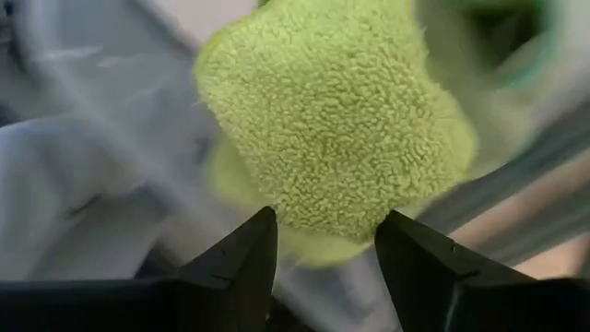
Range to point (438, 299)?
[A] 3.0 cm [B] 4.4 cm [C] 9.9 cm [D] 6.6 cm
[D]
Report the depth value at the green towel at (336, 121).
[A] 30.8 cm [B] 16.8 cm [C] 9.2 cm [D] 56.4 cm
[C]
i need the depth for point (210, 93)
[A] 9.9 cm [B] 4.9 cm
[A]
Distance of the green towel at (336, 121) relative to point (344, 92)?
0.9 cm
Not the pixel distance, the real one: how far is point (419, 309) from point (210, 93)?
[A] 4.5 cm [B] 8.7 cm
[B]
How far back from the lens is point (536, 184)?
[A] 98.0 cm [B] 47.3 cm [C] 22.9 cm
[C]
